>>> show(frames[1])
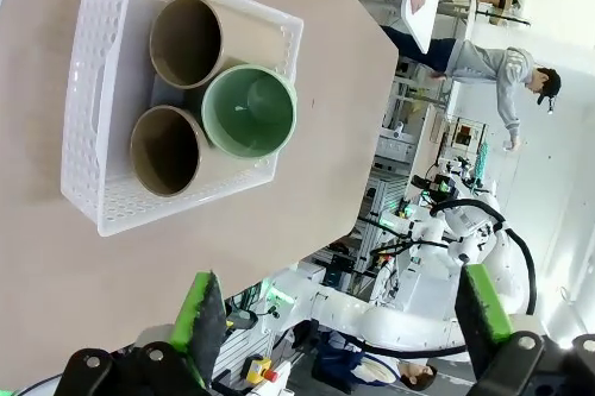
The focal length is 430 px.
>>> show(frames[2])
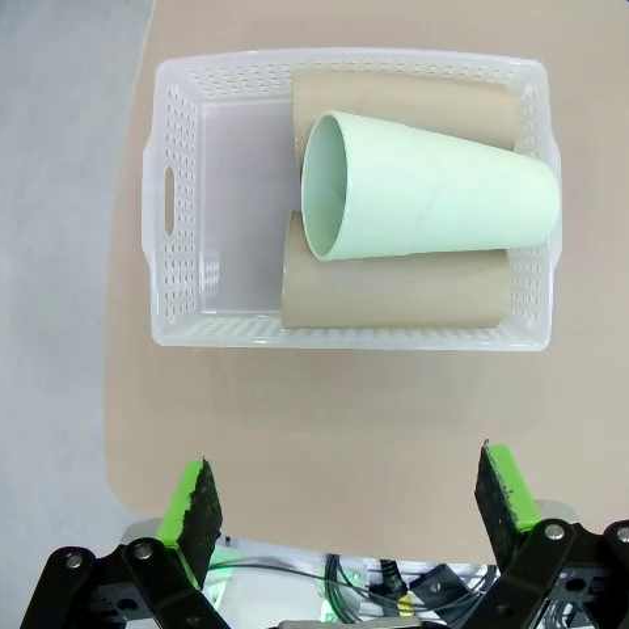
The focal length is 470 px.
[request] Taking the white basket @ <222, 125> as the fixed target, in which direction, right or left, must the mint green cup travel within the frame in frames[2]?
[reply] Left
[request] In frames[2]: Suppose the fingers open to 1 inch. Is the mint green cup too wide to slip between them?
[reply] Yes
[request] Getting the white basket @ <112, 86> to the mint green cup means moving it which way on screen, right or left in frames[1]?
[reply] Right
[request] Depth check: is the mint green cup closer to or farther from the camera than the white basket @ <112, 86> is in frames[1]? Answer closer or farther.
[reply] Farther
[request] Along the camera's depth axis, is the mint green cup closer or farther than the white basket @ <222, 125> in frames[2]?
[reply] Closer
